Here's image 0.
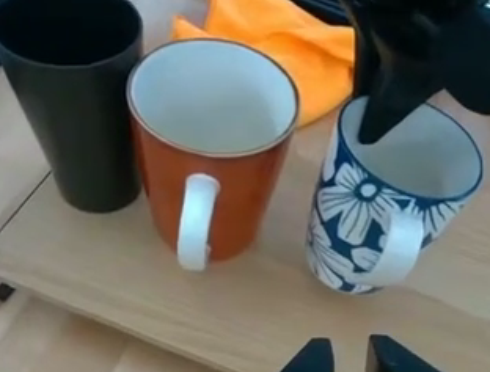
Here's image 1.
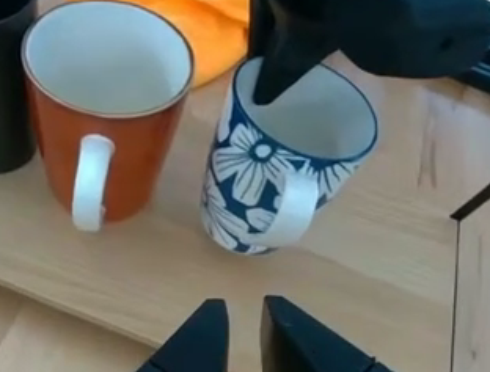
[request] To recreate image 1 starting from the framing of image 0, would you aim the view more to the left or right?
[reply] right
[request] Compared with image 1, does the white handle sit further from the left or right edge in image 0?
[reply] left
